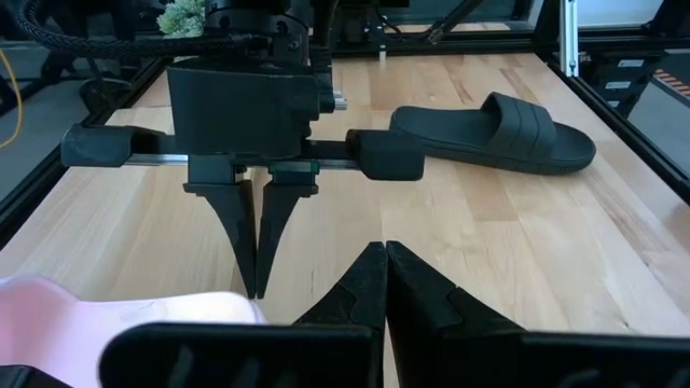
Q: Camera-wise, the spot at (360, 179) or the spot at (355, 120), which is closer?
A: the spot at (360, 179)
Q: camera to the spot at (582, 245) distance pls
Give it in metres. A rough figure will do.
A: ~0.33 meters
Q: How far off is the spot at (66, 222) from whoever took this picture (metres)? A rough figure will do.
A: ~0.32 meters
